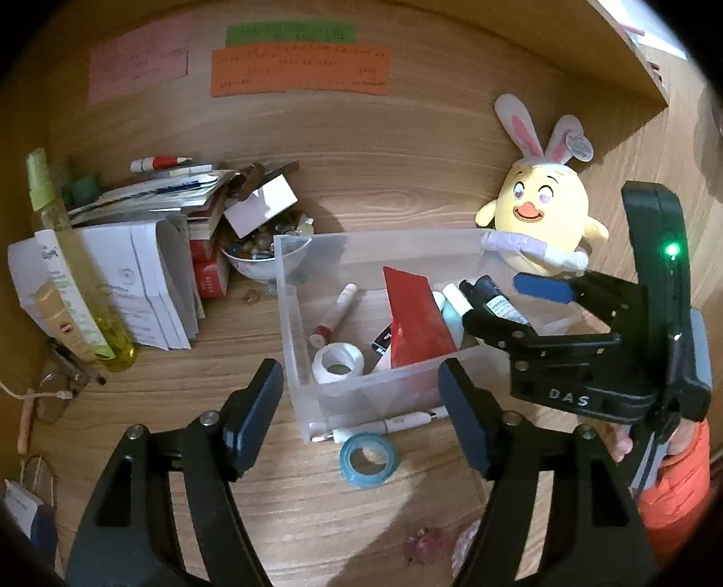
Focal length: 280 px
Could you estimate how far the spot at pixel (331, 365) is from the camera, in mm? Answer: 209 millimetres
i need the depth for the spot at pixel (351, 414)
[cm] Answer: 17.1 centimetres
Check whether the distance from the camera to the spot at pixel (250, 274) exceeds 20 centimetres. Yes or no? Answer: yes
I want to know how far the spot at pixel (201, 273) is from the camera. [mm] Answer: 246 millimetres
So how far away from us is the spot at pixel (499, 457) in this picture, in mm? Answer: 61 millimetres
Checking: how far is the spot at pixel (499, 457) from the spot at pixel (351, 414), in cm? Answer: 12.4 centimetres
